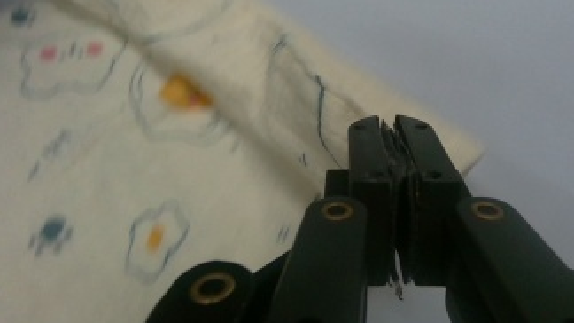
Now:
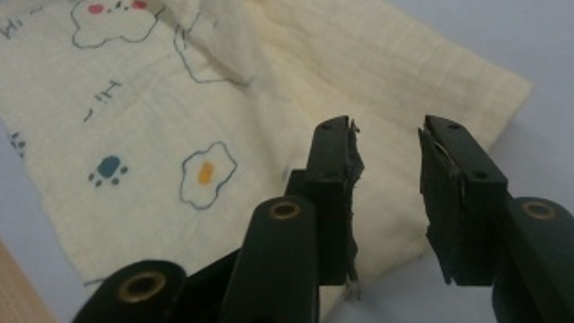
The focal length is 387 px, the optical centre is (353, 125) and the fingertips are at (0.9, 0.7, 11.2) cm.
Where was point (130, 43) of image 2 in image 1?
[82, 91]
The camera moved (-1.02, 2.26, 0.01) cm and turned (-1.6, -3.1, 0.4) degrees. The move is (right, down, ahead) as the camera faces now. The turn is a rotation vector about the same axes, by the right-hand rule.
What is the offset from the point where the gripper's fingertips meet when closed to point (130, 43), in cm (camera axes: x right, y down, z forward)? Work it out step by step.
Match in image 1: (82, 91)
Lens distortion: small
Corrected for the turn = (82, 91) rotated by (1.6, 3.1, -0.4) degrees = (111, 83)
Shift in y = 83 - 43 = 40 px
Pixels from centre = 83 - 125 = -42 px
Depth = (focal length * move down - pixels from centre * move ahead) / shift = (387 * 2.26 - (-42) * 0.01) / 40 = (874.62 - (-0.42)) / 40 = 875.04 / 40 = 21.9 cm
Right of the camera ~ -12.8 cm
Down from the camera ~ -4.7 cm
From the fingertips = (right, down, depth) - fingertips = (-12.8, -4.7, 21.9) - (0.9, 0.7, 11.2) = (-13.7, -5.4, 10.7) cm
Is that point where the fingertips would close? no
